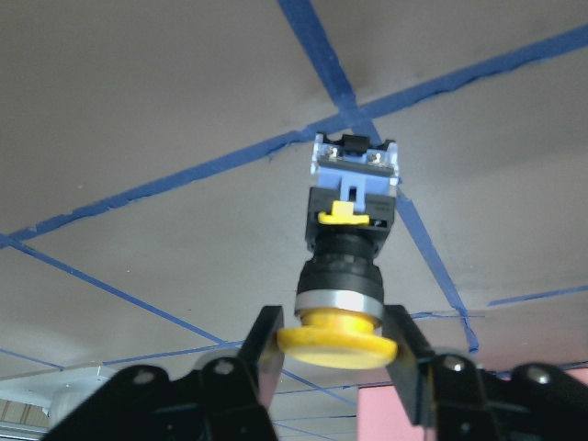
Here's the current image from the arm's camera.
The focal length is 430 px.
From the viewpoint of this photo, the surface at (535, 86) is 170 mm away.
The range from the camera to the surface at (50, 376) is 556 mm.
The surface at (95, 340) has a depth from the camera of 447 mm.
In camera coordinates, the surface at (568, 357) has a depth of 480 mm.
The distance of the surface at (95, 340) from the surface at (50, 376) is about 174 mm.
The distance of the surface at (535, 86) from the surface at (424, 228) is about 107 mm.
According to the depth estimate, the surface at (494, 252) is 281 mm from the camera.
